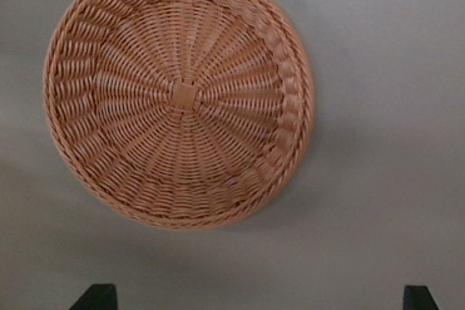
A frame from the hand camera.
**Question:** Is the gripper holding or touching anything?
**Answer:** No, the gripper is open and doesn't appear to be holding or touching anything.

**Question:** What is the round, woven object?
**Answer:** It is a wicker basket.

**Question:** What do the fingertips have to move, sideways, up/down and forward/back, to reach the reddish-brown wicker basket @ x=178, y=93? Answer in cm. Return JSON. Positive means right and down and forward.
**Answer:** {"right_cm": -12.6, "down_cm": -3.6, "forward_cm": 40.8}

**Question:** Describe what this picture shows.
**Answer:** An empty, round, reddish-brown wicker basket sits on a plain grey surface, with two dark gripper tips showing at the bottom edge.

